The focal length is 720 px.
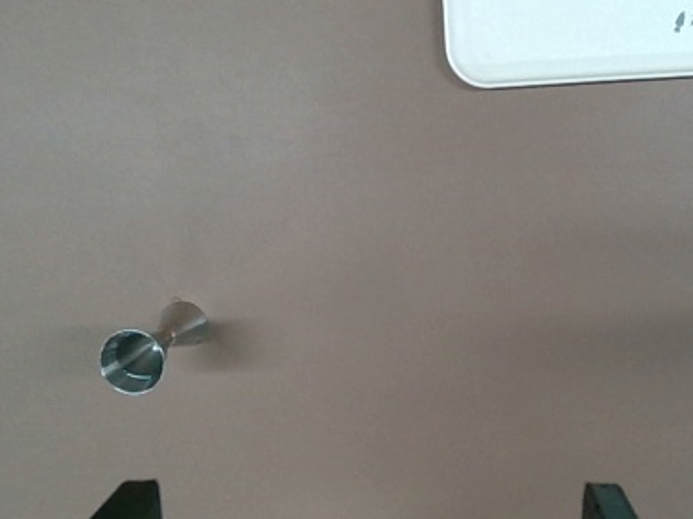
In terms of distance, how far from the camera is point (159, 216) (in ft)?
2.051

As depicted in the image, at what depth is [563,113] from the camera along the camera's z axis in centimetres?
58.2

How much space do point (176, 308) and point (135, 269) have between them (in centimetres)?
4.8

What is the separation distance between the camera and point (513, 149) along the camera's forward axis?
1.934 feet

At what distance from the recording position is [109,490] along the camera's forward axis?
662 millimetres

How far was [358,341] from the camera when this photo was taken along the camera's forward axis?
0.623 metres

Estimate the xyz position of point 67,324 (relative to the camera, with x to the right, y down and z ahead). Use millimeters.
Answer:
(-241, 57, 645)

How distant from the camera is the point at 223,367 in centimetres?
63.7

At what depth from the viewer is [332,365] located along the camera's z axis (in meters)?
0.628

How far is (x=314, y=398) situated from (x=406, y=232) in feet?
0.548

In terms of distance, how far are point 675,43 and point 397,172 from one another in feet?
0.833

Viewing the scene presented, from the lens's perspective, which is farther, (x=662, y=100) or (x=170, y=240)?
(x=170, y=240)

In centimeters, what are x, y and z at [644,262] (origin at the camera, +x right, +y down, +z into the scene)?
(25.6, 0.2, 59.1)

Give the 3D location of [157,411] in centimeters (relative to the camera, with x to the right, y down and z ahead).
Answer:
(-16.5, 13.4, 64.8)

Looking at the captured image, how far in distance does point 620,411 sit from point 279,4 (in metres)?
0.454

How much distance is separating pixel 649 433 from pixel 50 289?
539mm

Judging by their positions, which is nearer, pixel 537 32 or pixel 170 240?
pixel 537 32

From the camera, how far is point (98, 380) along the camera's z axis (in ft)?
2.130

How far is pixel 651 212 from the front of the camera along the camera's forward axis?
58.5 centimetres

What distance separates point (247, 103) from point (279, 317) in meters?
0.183
